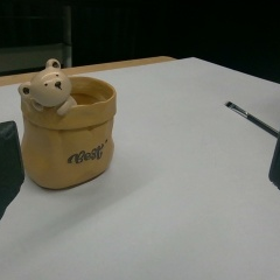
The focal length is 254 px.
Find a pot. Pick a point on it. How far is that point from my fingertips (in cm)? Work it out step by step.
Where the fingertips would meet: at (151, 154), depth ≈ 11.2 cm
Pot: at (69, 137), depth ≈ 19.3 cm
Ahead = object depth - fingertip depth = 19.3 - 11.2 = 8.1 cm
Right of the fingertips ≈ -5.5 cm
Down from the fingertips ≈ -0.8 cm
Total distance = √(ahead² + right² + down²) = √(8.1² + (-5.5)² + (-0.8)²) = 9.8 cm
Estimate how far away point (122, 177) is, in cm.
23.9
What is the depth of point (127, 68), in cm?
55.9
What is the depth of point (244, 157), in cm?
29.2
